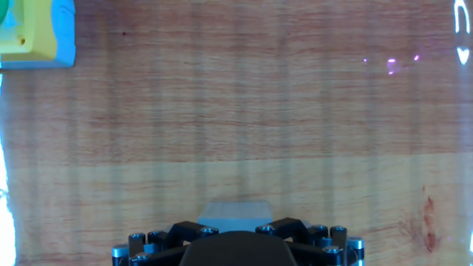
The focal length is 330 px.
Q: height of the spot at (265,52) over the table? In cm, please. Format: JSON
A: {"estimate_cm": 0.0}
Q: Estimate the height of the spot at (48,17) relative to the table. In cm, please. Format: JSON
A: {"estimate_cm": 5.2}
